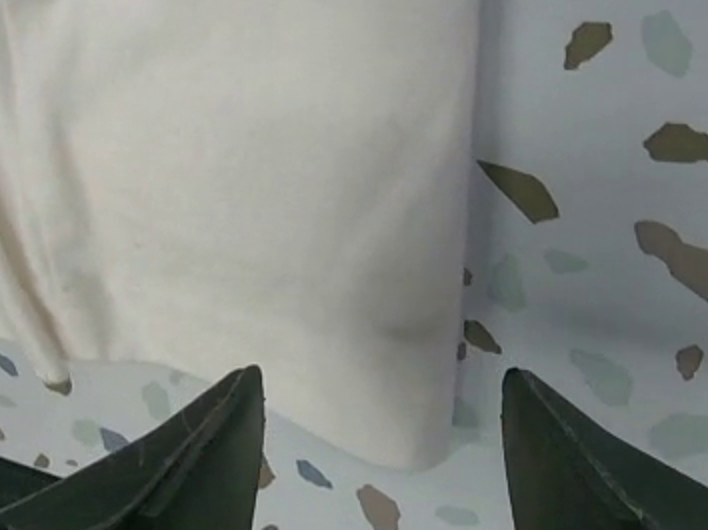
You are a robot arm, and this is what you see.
**Along the tool's pointing axis, how far past the tip is the white cloth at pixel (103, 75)? Give it in inches. A rough figure will do. Digits only.**
3

